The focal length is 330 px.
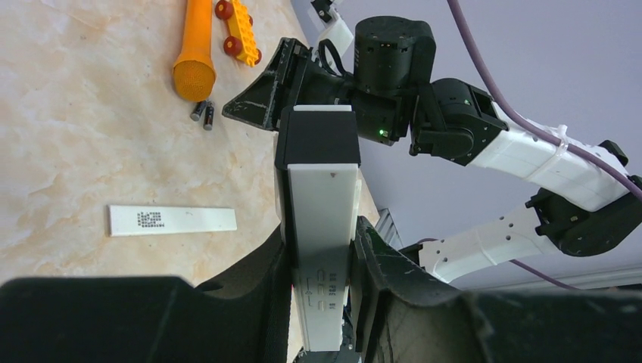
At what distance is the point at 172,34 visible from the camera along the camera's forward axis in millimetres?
421

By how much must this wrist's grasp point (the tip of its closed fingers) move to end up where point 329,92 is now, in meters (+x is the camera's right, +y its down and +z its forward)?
(0.004, -0.113, 0.196)

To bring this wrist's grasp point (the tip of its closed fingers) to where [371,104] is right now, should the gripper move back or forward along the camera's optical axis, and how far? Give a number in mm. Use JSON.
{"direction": "forward", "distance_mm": 177}

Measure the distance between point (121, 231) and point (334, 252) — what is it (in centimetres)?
26.2

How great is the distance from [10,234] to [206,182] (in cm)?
18.7

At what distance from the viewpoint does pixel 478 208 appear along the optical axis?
32.39 inches

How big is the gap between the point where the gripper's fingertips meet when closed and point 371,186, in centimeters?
77.7

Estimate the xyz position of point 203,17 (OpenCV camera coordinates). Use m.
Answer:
(-0.164, -0.220, 0.433)

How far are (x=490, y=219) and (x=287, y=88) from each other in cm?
67.9

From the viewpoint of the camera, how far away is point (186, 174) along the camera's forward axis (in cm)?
37.5

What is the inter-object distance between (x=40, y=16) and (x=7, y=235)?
19.8 cm

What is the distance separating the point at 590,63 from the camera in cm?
65.1

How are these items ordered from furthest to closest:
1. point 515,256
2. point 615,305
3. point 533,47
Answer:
point 533,47, point 515,256, point 615,305

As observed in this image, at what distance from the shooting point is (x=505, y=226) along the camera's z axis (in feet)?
1.559

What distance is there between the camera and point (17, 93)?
0.258 meters

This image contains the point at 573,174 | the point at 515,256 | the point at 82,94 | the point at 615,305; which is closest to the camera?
the point at 615,305

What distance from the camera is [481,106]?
1.113 ft

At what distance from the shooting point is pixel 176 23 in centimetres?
43.3

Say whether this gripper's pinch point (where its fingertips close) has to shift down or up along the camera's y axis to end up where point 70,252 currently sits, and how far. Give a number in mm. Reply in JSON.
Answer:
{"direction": "down", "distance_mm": 37}

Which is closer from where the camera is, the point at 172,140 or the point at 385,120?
the point at 385,120

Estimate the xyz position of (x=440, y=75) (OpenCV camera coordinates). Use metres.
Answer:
(0.266, -0.249, 0.762)

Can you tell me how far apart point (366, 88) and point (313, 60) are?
80mm

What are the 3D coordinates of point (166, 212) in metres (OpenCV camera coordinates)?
(-0.165, 0.032, 0.338)

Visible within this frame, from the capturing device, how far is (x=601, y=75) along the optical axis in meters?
0.650

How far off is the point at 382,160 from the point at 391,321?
83.0 cm

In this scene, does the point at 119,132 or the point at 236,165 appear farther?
the point at 236,165

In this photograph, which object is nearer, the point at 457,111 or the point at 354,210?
the point at 354,210
